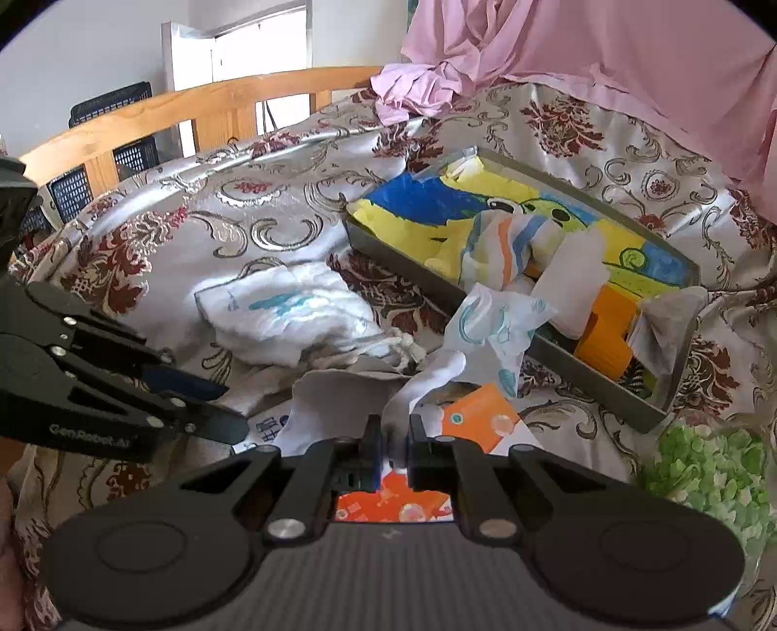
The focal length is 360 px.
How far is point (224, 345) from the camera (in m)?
0.234
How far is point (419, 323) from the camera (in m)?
0.303
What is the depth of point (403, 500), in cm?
16.2
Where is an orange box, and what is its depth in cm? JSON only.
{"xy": [480, 413], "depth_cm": 19.8}
